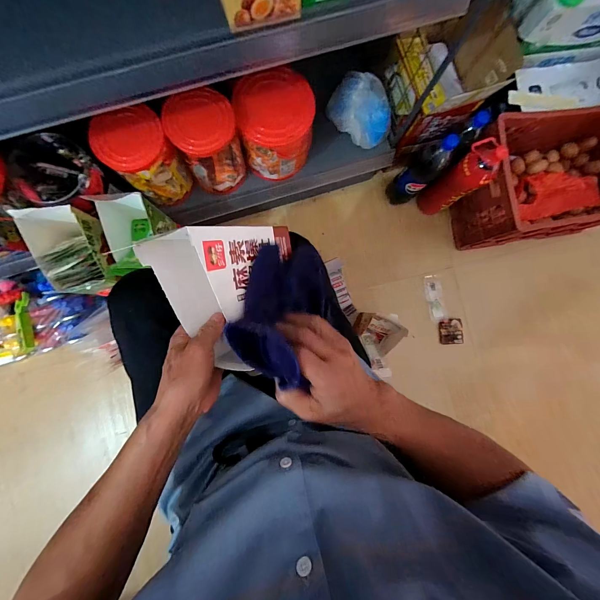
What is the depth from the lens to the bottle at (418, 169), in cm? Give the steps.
Edge pixels: (456, 133), (388, 201)
Real size across the line of sight ≈ 26.5 cm
Size in the image = √((456 − 388)² + (201 − 133)²) = 96 px
Focal length ≈ 280 px
Depth = focal length × real size / size in the image = 280 × 26.5 / 96 = 77.3 cm
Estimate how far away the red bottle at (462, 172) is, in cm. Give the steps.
Edge pixels: (425, 214), (502, 144)
Real size across the line of sight ≈ 29.1 cm
Size in the image = √((502 − 425)² + (214 − 144)²) = 104 px
Depth = focal length × real size / size in the image = 280 × 29.1 / 104 = 78.3 cm
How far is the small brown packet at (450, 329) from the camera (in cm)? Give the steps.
Edge pixels: (450, 317), (450, 344)
Real size across the line of sight ≈ 8.8 cm
Size in the image = 344 − 317 = 27 px
Depth = focal length × real size / size in the image = 280 × 8.8 / 27 = 91.3 cm
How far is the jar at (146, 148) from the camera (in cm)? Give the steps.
Edge pixels: (113, 110), (167, 205)
Real size across the line of sight ≈ 22.9 cm
Size in the image = √((167 − 113)² + (205 − 110)²) = 109 px
Depth = focal length × real size / size in the image = 280 × 22.9 / 109 = 58.8 cm
